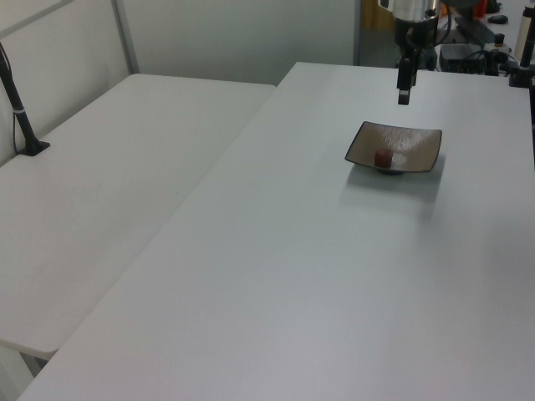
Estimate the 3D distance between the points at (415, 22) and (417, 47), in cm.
4.8
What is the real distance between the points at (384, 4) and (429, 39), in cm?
11.8
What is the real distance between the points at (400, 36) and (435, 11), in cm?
7.6
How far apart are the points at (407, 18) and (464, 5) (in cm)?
13.6
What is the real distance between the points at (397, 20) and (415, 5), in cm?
6.9
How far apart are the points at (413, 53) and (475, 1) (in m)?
0.182
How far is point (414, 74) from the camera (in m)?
1.028
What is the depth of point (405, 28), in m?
0.984
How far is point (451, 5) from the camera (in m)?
0.856
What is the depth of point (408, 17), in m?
0.963
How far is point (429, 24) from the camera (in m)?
0.983
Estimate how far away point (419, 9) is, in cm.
94.8
